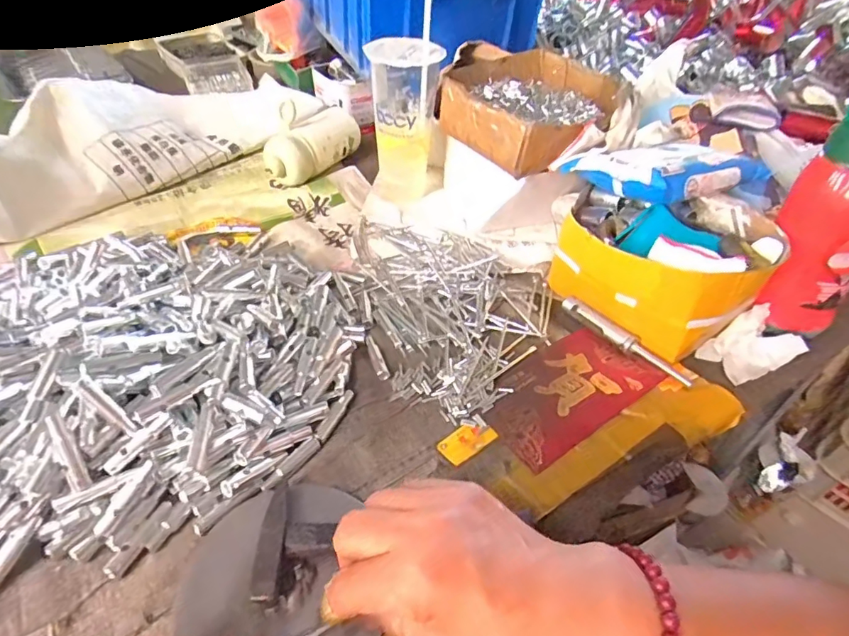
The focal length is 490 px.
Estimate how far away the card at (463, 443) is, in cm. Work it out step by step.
Edge pixels: (445, 459), (488, 426)
Real size ≈ 4.2 cm
Size in pixels = √((488 − 445)² + (459 − 426)²) = 54 px
Distance = focal length × real size ÷ size in pixels = 490 × 4.2 ÷ 54 = 38.1 cm
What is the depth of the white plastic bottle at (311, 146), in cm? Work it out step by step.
Edge pixels: (267, 171), (354, 118)
Real size ≈ 13.8 cm
Size in pixels = √((354 − 267)² + (171 − 118)²) = 102 px
Distance = focal length × real size ÷ size in pixels = 490 × 13.8 ÷ 102 = 66.3 cm
